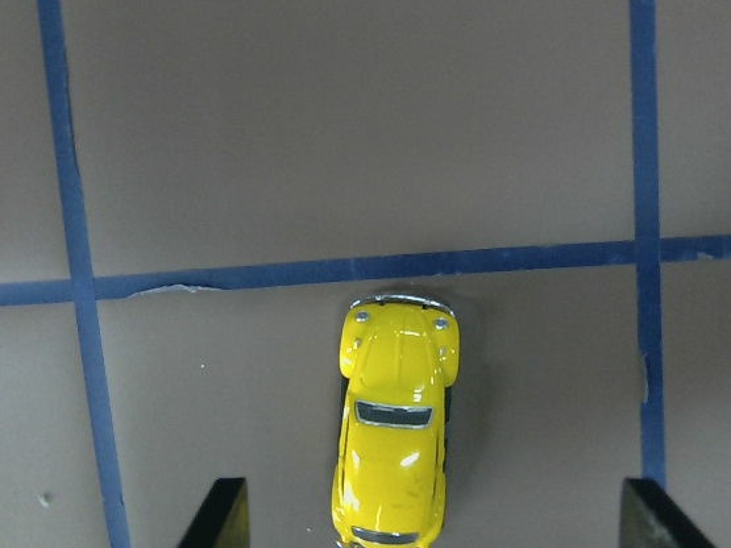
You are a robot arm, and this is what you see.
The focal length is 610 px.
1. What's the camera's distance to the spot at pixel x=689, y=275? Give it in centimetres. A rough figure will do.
24
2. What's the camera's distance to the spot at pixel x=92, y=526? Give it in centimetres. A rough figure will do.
28
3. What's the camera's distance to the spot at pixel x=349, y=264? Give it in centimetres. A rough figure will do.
25
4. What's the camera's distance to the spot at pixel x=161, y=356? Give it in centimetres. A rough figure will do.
27
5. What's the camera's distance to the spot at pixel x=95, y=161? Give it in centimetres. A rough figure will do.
26
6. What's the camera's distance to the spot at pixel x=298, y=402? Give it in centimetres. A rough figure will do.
26
